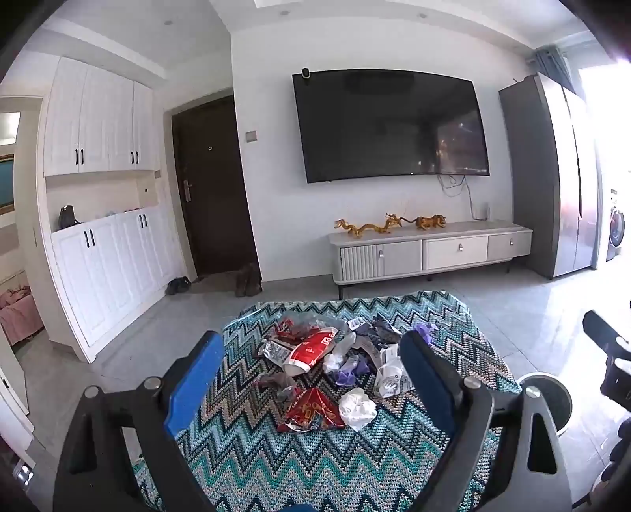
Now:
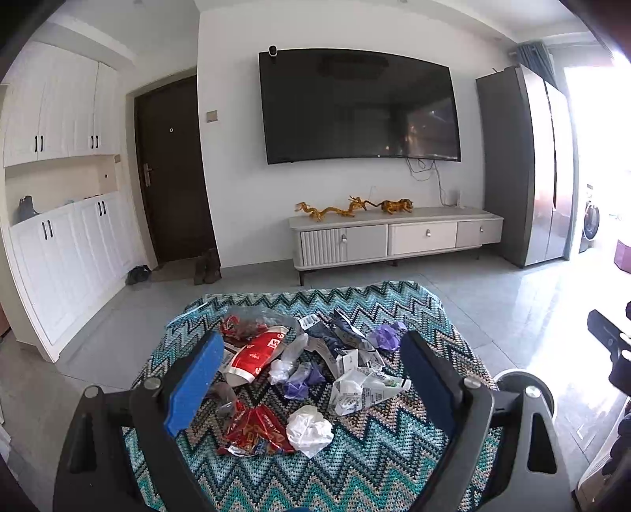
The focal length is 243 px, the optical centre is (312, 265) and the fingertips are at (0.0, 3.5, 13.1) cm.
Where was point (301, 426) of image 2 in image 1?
[351, 404]
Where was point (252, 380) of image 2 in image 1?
[308, 371]
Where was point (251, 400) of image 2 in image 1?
[306, 388]
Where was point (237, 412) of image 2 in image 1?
[297, 395]
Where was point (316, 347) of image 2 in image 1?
[361, 344]
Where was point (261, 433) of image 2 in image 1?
[319, 409]
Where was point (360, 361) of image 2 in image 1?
[398, 355]
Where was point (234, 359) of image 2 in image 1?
[292, 353]
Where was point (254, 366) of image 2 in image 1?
[310, 359]
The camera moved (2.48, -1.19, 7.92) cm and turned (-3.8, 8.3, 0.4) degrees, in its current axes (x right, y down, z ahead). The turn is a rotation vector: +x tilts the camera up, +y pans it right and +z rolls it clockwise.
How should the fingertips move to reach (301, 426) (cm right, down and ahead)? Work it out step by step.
In image 1: (351, 404)
Lens distortion: too large to triangulate
Depth ≈ 23.6 cm
Right of the camera ≈ -1.3 cm
Down from the camera ≈ 18.7 cm
From the fingertips = (right, down, depth) - fingertips = (-1.3, 18.7, 23.6) - (0.0, 3.5, 13.1) = (-1.3, 15.2, 10.5) cm
If I closed now, would that point be between the fingertips? no
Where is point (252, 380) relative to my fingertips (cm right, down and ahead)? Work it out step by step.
In image 1: (308, 371)
Lens distortion: too large to triangulate
Depth ≈ 31.7 cm
Right of the camera ≈ -8.7 cm
Down from the camera ≈ 16.8 cm
From the fingertips = (right, down, depth) - fingertips = (-8.7, 16.8, 31.7) - (0.0, 3.5, 13.1) = (-8.7, 13.3, 18.6) cm
If I closed now, would that point be between the fingertips? no
